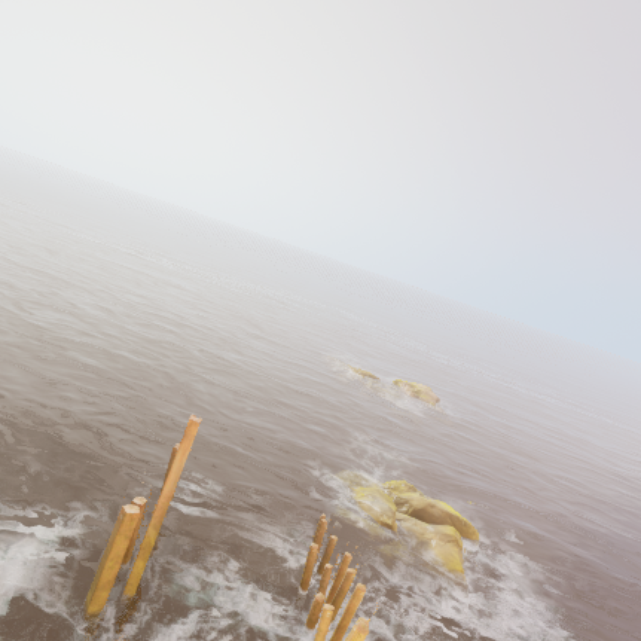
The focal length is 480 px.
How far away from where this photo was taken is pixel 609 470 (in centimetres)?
5001

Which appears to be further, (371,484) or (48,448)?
(371,484)

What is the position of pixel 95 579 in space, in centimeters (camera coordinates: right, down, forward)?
(-571, 650, 1205)

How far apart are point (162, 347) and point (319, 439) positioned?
15.0 metres

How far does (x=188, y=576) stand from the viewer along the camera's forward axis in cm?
1565

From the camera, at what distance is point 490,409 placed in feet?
192

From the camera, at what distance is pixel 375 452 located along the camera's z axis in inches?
1259

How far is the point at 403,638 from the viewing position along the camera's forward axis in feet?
55.2

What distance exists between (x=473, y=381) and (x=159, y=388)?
5645 centimetres

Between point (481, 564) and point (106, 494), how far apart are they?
670 inches

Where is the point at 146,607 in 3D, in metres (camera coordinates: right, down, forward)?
(-5.06, 8.22, 13.91)

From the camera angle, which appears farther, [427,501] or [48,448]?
[427,501]

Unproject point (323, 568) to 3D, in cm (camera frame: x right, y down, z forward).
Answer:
(1, 824, 1654)

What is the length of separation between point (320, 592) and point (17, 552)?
28.9 feet

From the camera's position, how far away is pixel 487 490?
32871 millimetres

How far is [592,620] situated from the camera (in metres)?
22.4

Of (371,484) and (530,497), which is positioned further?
(530,497)

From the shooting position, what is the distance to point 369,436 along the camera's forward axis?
34.6 metres

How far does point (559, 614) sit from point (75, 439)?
867 inches

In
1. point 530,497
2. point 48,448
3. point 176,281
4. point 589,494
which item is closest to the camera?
point 48,448

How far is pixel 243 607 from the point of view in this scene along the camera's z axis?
1533 cm

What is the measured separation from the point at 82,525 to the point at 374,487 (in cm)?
1393

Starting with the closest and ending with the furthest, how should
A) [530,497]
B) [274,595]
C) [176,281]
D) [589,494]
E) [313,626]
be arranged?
1. [313,626]
2. [274,595]
3. [530,497]
4. [589,494]
5. [176,281]
